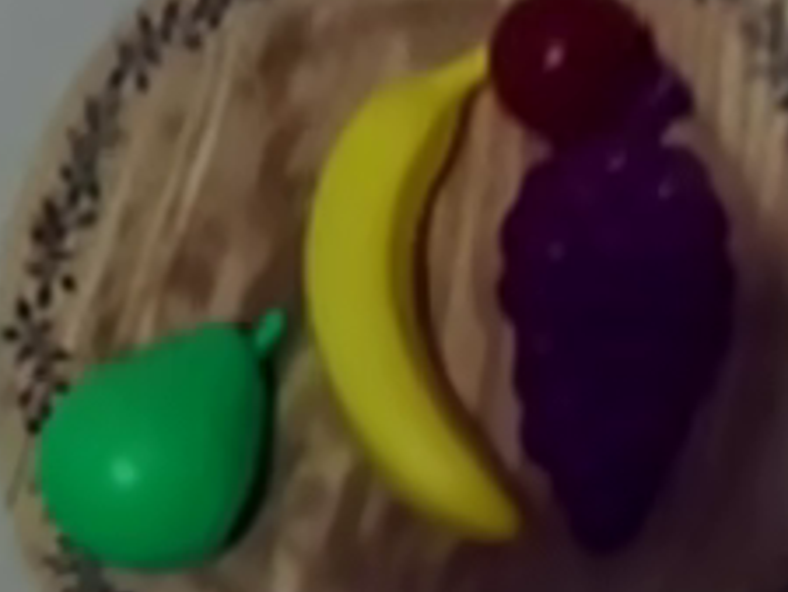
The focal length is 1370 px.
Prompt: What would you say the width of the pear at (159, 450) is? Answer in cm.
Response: 7 cm.

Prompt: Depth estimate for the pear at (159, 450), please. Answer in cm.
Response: 39 cm.

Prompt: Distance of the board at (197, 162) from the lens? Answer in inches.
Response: 18 in.

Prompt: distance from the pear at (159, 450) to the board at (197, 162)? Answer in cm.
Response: 11 cm.

